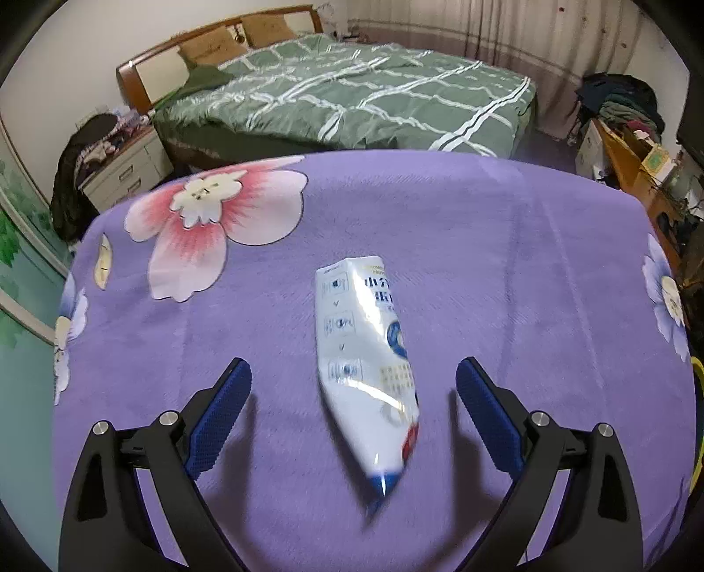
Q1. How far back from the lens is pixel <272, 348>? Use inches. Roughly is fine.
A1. 5

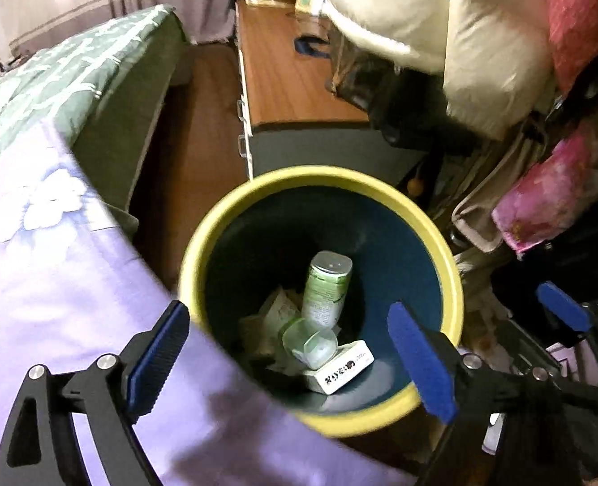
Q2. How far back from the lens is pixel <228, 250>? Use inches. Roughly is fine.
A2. 10

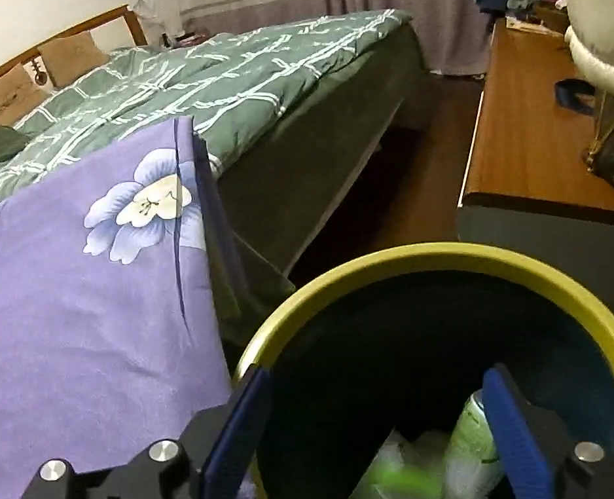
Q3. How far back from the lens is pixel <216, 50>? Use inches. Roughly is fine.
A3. 73

